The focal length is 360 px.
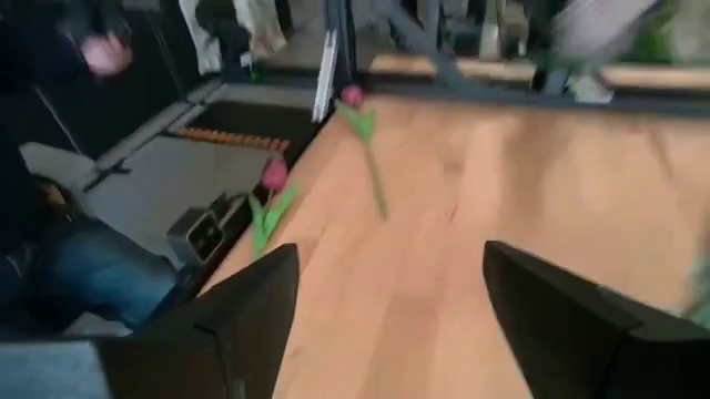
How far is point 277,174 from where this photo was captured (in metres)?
0.475

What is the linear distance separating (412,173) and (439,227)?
10.8 cm

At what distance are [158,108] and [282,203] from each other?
2.654 m

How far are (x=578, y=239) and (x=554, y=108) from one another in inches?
11.79

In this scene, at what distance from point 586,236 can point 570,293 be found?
376 millimetres

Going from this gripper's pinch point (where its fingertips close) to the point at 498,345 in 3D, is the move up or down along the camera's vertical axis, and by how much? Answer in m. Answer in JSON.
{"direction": "down", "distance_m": 0.106}

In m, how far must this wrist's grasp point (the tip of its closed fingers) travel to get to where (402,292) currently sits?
0.255

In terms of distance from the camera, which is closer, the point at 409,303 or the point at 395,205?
the point at 409,303

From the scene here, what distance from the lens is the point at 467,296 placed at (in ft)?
1.116

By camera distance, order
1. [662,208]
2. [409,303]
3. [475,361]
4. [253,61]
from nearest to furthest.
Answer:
[475,361] < [409,303] < [662,208] < [253,61]

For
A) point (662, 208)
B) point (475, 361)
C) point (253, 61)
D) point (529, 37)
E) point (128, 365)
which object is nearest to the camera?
point (128, 365)

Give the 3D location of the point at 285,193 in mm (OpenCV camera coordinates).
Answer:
(-91, -6, 477)

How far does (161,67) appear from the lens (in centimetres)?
259.0

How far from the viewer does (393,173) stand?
19.55 inches

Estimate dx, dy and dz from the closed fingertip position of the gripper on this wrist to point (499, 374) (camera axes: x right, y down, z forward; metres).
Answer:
(0.106, 0.122, 0.176)

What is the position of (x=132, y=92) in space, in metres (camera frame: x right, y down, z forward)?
(-1.514, -0.720, 2.434)

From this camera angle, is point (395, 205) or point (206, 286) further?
point (395, 205)

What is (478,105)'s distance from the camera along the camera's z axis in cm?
62.4

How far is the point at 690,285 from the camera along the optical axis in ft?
1.080

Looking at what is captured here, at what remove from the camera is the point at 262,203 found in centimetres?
46.4

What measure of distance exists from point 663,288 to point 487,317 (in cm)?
16.9

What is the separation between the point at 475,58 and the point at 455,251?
1.551 feet

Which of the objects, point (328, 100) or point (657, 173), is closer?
point (657, 173)

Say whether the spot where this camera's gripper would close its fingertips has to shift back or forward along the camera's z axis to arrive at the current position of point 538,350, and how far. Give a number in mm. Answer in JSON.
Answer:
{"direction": "back", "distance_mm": 31}

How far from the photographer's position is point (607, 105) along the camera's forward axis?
22.31 inches

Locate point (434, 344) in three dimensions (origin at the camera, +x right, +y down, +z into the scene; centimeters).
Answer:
(6.9, 12.6, 30.8)

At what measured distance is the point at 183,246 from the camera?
0.362 metres
